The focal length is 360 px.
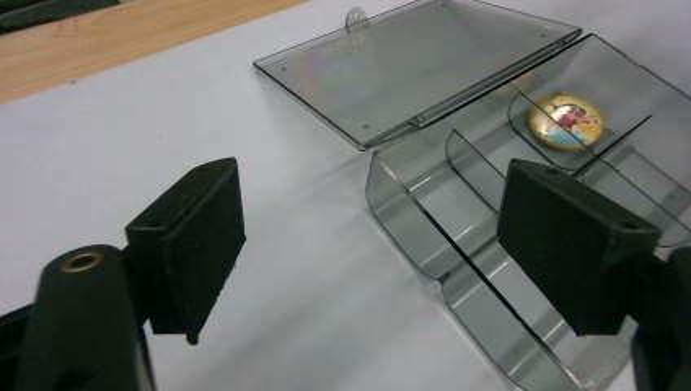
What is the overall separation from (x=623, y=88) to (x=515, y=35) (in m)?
0.101

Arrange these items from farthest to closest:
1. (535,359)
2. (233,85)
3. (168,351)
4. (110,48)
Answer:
(110,48) > (233,85) > (168,351) > (535,359)

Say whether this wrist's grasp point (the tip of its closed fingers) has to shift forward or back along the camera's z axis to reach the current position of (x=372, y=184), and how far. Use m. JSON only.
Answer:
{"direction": "forward", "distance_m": 0.066}

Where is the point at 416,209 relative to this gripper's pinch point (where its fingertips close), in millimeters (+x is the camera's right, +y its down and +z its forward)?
(21, 4, 41)

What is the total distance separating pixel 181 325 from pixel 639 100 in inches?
11.21

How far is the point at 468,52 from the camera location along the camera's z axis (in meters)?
0.278

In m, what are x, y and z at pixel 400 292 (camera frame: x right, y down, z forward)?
(0.027, 0.049, 0.178)

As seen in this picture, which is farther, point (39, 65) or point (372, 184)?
point (39, 65)

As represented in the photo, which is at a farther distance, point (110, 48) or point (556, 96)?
point (110, 48)

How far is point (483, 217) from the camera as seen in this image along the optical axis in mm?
200

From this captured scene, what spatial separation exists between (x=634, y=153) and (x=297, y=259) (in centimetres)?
23.4

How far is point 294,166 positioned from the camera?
0.691 ft

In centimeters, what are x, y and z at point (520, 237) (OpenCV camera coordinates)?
(3.8, 0.9, 7.8)

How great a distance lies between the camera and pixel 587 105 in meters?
0.234

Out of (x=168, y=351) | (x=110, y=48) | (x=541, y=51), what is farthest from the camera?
(x=110, y=48)

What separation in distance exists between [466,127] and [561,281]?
0.179 m

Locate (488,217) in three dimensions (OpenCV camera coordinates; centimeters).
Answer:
(8.1, 1.2, 20.0)

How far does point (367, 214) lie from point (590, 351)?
12.8cm

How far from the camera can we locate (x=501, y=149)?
0.227 metres

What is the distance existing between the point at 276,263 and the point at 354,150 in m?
0.084

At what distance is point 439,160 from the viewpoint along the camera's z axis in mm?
217

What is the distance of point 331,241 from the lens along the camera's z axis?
0.189 meters

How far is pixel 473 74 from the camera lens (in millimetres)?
265

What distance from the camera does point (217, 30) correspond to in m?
0.294

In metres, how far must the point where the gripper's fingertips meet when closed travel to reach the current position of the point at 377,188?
0.063

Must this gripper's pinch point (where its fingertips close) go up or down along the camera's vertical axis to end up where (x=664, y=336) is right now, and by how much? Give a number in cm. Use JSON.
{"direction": "down", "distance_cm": 1.8}
